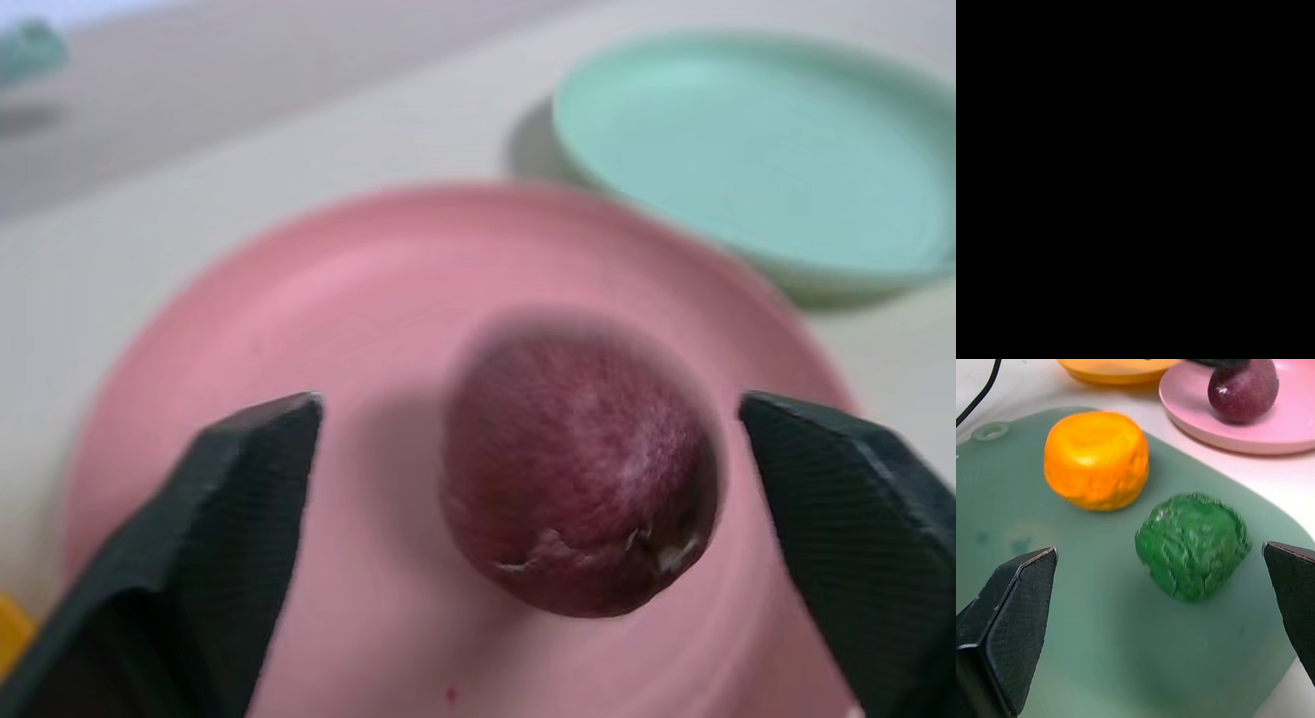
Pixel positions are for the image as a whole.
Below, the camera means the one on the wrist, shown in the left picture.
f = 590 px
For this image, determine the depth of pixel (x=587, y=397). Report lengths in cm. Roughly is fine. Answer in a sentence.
Along the camera's viewing axis, pixel (x=587, y=397) is 10 cm out.

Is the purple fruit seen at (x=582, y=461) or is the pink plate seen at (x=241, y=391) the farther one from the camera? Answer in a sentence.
As for the purple fruit seen at (x=582, y=461) and the pink plate seen at (x=241, y=391), the farther away is the pink plate.

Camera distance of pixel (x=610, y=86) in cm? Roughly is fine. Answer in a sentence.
The depth of pixel (x=610, y=86) is 30 cm.

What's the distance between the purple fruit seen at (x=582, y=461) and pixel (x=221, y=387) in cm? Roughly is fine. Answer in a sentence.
The distance separating the purple fruit seen at (x=582, y=461) and pixel (x=221, y=387) is roughly 13 cm.

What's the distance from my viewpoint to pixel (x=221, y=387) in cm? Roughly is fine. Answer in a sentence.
Pixel (x=221, y=387) has a depth from the camera of 18 cm.

